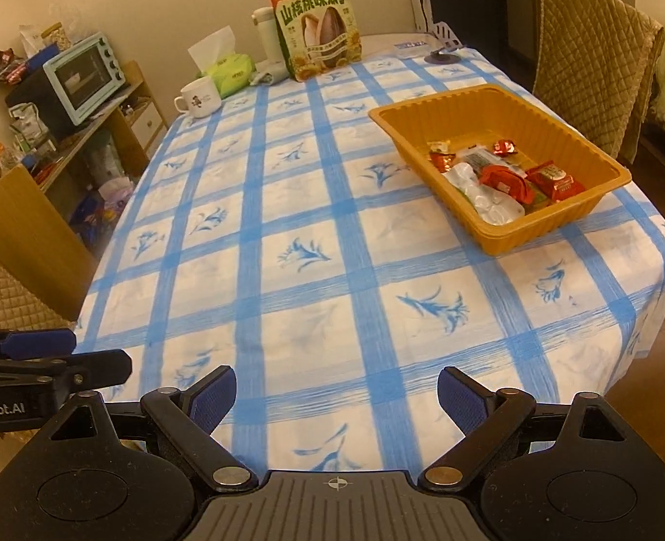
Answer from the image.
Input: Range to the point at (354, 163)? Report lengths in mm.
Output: 487 mm.
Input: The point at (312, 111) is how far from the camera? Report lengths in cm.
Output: Approximately 64.0 cm.
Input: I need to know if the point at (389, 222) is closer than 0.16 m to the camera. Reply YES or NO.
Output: NO
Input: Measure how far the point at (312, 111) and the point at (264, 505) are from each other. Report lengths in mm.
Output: Best guess: 681 mm.
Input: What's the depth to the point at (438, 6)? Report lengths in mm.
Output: 948 mm or so.
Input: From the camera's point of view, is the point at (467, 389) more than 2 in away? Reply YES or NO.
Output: YES
